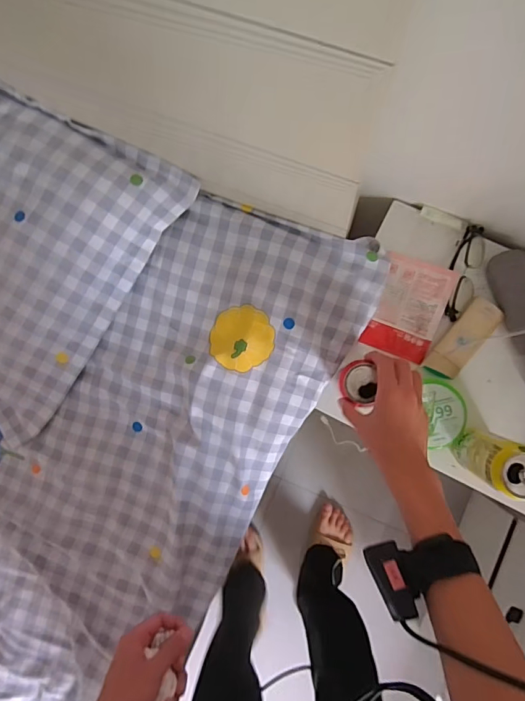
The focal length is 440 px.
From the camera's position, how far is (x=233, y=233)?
66.3cm

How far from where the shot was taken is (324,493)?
3.792 ft

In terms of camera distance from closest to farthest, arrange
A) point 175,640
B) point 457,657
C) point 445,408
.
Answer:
point 457,657, point 175,640, point 445,408

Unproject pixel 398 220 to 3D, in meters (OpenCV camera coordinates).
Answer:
(0.216, -0.206, 0.691)

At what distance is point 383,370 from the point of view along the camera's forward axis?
0.538 meters

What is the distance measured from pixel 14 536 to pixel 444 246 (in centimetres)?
82.7

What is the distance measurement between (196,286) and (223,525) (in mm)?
377

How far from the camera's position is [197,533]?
683 millimetres

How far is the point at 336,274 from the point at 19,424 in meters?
0.561

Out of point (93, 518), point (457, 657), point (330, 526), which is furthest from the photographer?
point (330, 526)

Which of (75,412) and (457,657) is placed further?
(75,412)

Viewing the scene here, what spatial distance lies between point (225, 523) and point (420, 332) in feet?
1.400

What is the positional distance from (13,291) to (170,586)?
19.57 inches

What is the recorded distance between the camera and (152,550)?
26.98 inches

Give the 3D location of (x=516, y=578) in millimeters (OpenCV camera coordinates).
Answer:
(464, 415, 797)

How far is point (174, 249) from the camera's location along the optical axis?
67.6cm

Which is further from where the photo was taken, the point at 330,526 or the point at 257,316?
the point at 330,526

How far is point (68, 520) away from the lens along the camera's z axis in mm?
699

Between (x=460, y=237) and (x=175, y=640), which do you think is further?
(x=460, y=237)

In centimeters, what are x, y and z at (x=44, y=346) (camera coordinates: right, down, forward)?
(-32.9, -0.6, 65.9)

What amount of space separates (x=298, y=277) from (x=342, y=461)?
26.00 inches

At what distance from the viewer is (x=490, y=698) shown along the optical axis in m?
0.348

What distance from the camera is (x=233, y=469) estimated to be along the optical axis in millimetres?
669
